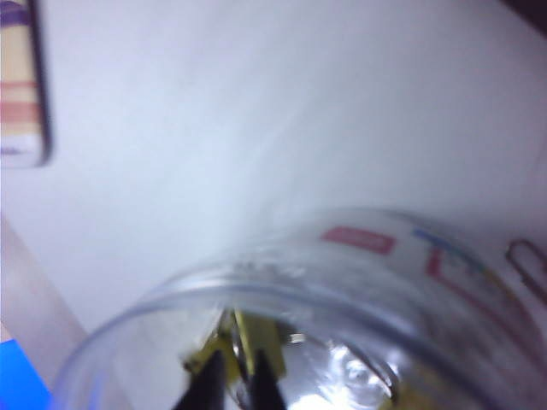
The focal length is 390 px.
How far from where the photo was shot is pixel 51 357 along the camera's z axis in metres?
0.28

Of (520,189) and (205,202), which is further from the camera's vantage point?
(205,202)

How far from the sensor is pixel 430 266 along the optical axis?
0.10m

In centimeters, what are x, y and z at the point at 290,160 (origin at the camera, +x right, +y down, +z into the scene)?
(0.4, -1.3, 11.8)

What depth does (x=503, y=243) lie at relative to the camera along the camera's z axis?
0.10 metres

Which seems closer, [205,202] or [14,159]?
[205,202]

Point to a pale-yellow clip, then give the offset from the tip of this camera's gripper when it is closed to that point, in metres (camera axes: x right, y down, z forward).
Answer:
(255,337), offset (0.002, 0.002, 0.018)

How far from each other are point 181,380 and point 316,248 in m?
0.09

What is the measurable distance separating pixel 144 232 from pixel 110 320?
4.6cm

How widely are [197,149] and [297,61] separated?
0.145 feet

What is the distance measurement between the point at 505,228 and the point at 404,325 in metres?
0.04

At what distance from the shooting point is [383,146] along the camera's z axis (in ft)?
0.35

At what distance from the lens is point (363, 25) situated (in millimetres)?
104

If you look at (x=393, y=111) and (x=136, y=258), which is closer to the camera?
(x=393, y=111)

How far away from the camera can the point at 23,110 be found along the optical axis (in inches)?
6.25

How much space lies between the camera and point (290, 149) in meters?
0.12

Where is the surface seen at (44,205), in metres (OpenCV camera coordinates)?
(-0.102, 0.001, 0.170)

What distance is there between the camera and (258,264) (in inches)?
4.75
